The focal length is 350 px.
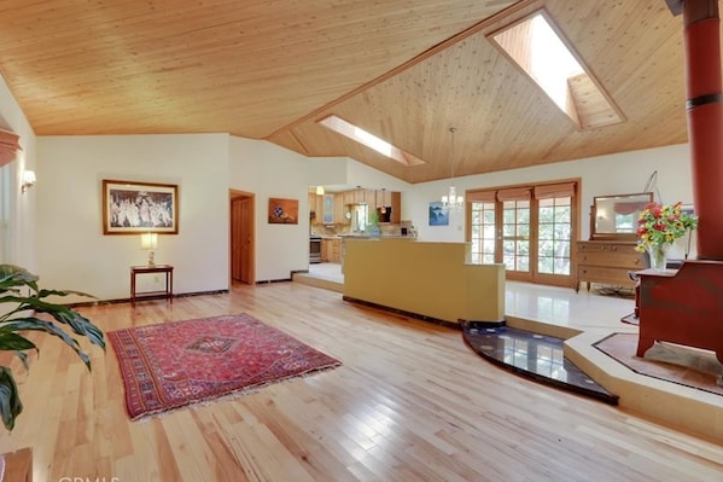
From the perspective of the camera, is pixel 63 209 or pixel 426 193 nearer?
pixel 63 209

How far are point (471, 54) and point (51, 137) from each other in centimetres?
601

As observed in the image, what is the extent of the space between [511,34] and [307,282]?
5.61 meters

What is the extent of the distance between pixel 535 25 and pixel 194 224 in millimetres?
5932

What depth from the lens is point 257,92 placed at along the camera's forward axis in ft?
15.3

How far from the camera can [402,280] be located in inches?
195

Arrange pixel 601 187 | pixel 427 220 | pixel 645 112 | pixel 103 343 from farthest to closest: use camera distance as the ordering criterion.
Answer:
1. pixel 427 220
2. pixel 601 187
3. pixel 645 112
4. pixel 103 343

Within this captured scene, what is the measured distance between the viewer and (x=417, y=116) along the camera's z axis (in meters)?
5.81

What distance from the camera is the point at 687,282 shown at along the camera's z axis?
261 cm

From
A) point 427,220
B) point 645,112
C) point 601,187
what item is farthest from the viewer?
point 427,220

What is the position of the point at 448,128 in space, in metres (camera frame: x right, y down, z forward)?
(1.50, -1.95, 6.07)

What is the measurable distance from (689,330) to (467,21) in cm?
327

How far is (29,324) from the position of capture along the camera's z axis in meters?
1.02

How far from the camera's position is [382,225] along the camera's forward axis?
9.73 metres

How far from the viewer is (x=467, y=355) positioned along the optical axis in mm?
3353

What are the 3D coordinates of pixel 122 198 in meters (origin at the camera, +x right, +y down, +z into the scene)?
(-3.85, -0.68, 5.56)

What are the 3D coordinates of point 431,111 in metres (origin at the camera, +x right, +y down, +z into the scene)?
(1.11, -2.06, 5.59)

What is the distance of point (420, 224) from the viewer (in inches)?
357

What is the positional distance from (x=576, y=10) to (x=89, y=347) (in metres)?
5.81

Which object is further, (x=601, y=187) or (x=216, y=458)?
(x=601, y=187)

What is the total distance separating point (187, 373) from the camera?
286 cm

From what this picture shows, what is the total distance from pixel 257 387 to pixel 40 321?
1.90 metres

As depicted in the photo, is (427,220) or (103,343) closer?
(103,343)
